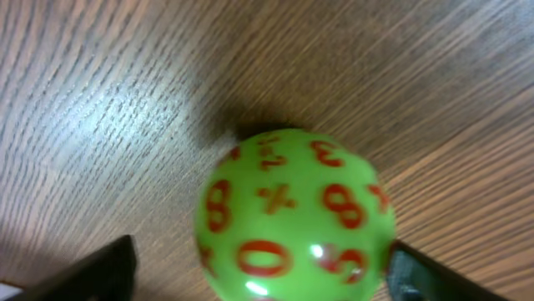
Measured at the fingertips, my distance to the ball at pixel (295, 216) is 3.5 cm.
